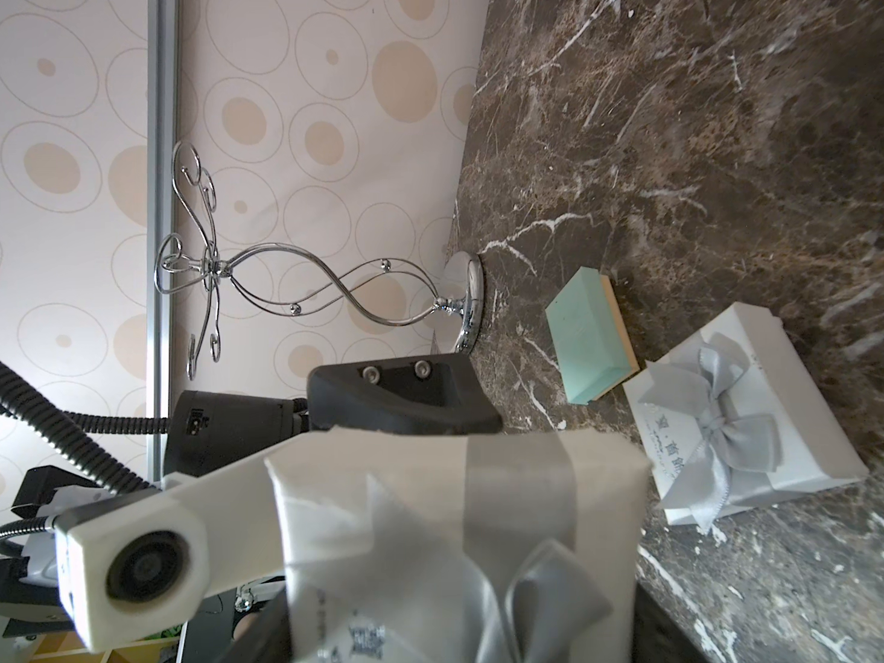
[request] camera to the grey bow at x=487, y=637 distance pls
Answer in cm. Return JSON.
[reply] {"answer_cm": 7.1}
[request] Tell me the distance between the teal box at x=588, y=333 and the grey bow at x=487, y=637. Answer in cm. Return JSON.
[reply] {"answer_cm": 23.5}
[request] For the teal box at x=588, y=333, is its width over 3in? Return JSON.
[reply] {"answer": false}
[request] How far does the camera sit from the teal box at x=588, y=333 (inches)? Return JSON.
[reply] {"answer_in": 11.1}
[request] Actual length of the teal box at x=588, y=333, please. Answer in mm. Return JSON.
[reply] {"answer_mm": 81}
